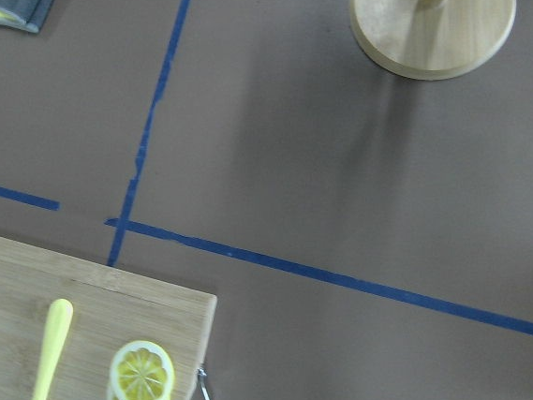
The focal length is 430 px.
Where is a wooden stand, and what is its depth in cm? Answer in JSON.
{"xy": [433, 15], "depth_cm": 40.4}
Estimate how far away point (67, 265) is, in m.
0.41
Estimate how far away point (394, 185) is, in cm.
39.5
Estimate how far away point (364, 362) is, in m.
0.38
